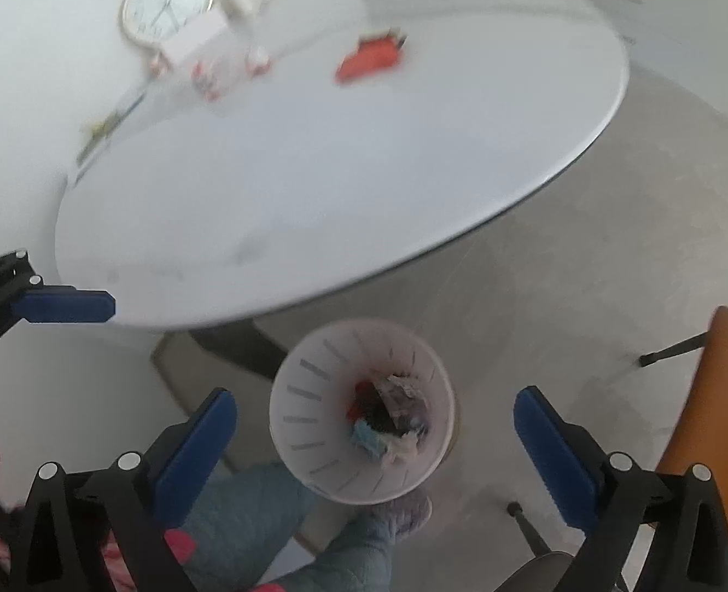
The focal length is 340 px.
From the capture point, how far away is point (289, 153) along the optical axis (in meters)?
0.314

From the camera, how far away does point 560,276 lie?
0.926 metres

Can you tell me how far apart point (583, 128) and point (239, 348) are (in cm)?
47.8

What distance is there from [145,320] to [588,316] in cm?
106.2

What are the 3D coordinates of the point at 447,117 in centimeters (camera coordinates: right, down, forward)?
(7.8, -16.8, 28.0)

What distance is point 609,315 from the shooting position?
2.741 feet

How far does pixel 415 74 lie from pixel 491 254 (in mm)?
784

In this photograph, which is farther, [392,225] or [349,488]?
[349,488]

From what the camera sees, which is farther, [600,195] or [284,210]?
[600,195]

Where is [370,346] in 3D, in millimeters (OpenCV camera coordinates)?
(10, 81, 544)

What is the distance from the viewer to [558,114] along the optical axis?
0.252 m

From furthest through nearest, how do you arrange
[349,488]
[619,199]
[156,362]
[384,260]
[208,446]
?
[156,362] > [619,199] > [349,488] > [384,260] > [208,446]

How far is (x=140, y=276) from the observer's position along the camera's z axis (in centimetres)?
31.1

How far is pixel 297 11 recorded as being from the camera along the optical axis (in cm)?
54.0

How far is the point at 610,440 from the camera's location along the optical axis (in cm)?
70.7

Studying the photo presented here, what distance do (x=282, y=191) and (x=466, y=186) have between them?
0.163 meters

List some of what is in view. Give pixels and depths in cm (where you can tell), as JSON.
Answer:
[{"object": "clear snack wrapper", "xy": [403, 387]}, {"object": "round clock", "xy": [168, 4]}, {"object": "white table", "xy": [348, 182], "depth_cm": 27.6}, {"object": "white slotted waste basket", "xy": [302, 395], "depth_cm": 51.4}, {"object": "red wrapper", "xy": [370, 59], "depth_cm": 32.6}]

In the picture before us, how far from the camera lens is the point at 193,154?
0.373 meters
